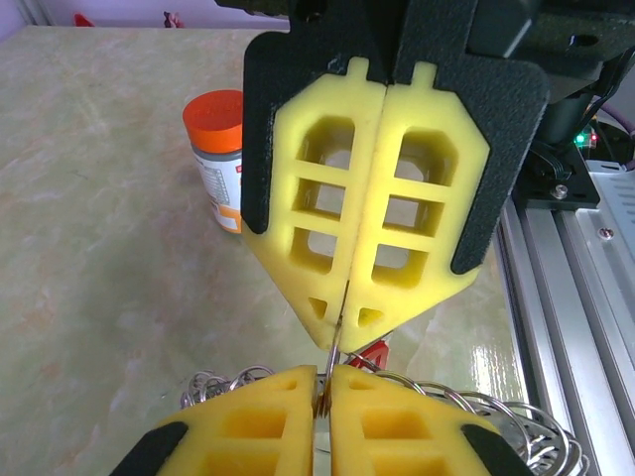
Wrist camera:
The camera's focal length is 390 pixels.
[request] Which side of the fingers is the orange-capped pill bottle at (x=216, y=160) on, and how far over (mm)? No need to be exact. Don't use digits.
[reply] seventy-five millimetres left
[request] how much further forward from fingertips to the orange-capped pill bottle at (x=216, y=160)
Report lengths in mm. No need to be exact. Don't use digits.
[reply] one hundred ninety-two millimetres
